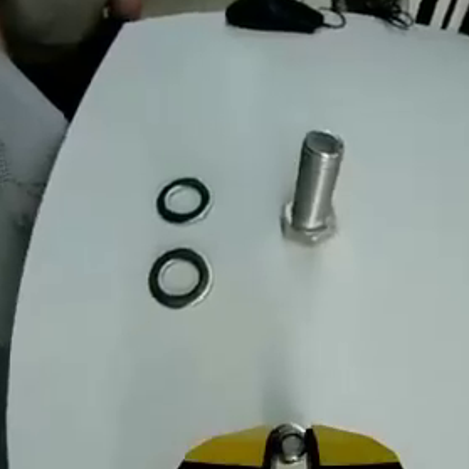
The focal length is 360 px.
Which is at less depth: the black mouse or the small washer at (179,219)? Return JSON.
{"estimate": "small washer"}
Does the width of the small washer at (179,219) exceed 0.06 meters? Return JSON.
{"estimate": false}
